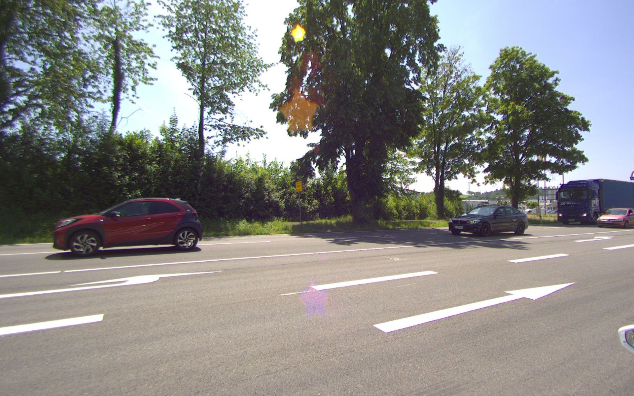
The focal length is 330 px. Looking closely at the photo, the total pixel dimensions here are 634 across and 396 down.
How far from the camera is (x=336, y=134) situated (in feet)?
61.8

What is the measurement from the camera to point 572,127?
32.5 metres

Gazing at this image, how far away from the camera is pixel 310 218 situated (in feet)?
82.5

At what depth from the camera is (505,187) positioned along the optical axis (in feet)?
140

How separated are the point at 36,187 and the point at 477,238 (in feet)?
65.6

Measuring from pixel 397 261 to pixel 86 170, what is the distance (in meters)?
17.1

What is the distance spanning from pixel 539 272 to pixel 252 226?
15333mm

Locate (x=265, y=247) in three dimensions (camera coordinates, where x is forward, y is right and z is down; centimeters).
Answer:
(1007, -167, 141)

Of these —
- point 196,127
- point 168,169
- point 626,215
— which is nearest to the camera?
point 168,169

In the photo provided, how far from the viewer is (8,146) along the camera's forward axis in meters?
15.4

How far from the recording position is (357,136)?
21.4 m

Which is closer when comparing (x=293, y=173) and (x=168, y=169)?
(x=168, y=169)

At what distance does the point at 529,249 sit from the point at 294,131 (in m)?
17.1

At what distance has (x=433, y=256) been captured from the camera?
8603 mm

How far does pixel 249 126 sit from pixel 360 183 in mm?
8387

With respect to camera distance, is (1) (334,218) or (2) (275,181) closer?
(1) (334,218)

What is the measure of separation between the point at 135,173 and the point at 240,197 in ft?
20.5

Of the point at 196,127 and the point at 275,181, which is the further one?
the point at 275,181

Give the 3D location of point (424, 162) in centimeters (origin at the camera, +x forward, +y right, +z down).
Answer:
(3559, 1151, -401)

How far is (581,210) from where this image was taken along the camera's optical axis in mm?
28916

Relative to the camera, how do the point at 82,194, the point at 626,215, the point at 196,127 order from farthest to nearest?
the point at 626,215 > the point at 196,127 > the point at 82,194

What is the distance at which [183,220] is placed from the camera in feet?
31.3

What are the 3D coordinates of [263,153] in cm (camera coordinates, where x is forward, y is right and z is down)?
(2579, -446, -355)
